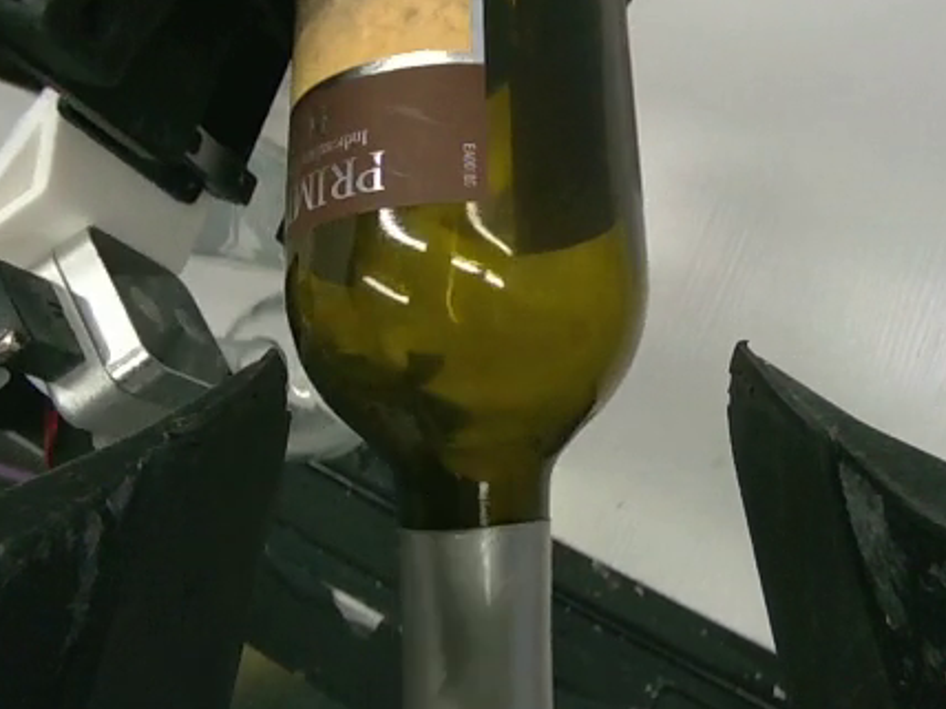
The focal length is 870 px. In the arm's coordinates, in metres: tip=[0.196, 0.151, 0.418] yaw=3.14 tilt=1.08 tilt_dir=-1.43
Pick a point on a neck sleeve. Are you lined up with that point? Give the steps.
Neck sleeve: pixel (474, 650)
Going straight down, the gripper lands at: (505, 371)
Error right in the picture ≈ -0.007 m
Error up in the picture ≈ -0.046 m
Picture right, in the arm's axes = (cos(yaw), sin(yaw)) = (cos(3.14), sin(3.14)) = (-1.000, 0.002)
Picture up, in the arm's axes = (-sin(yaw), cos(yaw)) = (-0.002, -1.000)
Move = error right × picture right + error up × picture up = -0.007 × (-1.000, 0.002) + (-0.046) × (-0.002, -1.000) = (0.007, 0.046) m
Goal = tip + move = (0.196, 0.151) + (0.007, 0.046) = (0.203, 0.197) m
Length of the move = √(0.007² + 0.046²) = 0.047 m
Lined up (within 0.02 m)? 0.047 ≥ 0.02, so no
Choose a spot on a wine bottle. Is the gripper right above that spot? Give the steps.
Wine bottle: pixel (533, 120)
Going straight down, the gripper lands at: (505, 371)
Error right in the picture ≈ 0.005 m
Error up in the picture ≈ 0.045 m
Picture right, in the arm's axes = (cos(yaw), sin(yaw)) = (cos(3.14), sin(3.14)) = (-1.000, 0.002)
Picture up, in the arm's axes = (-sin(yaw), cos(yaw)) = (-0.002, -1.000)
Move = error right × picture right + error up × picture up = 0.005 × (-1.000, 0.002) + 0.045 × (-0.002, -1.000) = (-0.005, -0.045) m
Goal = tip + move = (0.196, 0.151) + (-0.005, -0.045) = (0.191, 0.106) m
Length of the move = √((-0.005)² + (-0.045)²) = 0.045 m
Lined up (within 0.02 m)? 0.045 ≥ 0.02, so no
